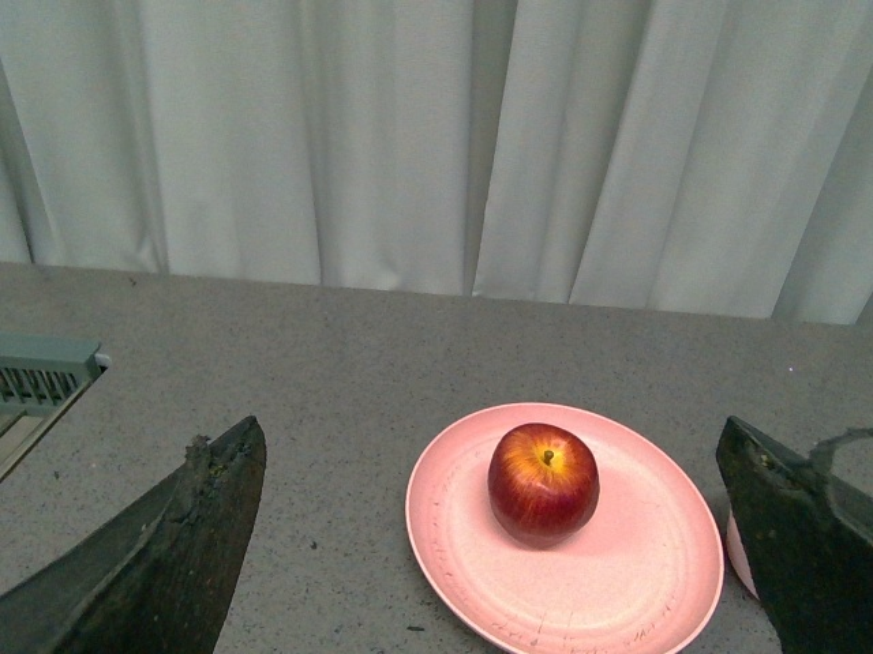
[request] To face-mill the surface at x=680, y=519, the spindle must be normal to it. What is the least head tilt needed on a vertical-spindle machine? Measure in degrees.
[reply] roughly 32 degrees
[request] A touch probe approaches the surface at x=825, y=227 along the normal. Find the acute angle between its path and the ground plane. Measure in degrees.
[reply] roughly 1 degree
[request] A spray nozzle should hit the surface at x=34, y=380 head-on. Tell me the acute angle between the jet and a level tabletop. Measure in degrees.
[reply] roughly 2 degrees
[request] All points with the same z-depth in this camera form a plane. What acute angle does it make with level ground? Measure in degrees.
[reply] roughly 58 degrees
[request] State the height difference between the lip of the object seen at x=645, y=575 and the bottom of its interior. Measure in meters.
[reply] roughly 0.024m
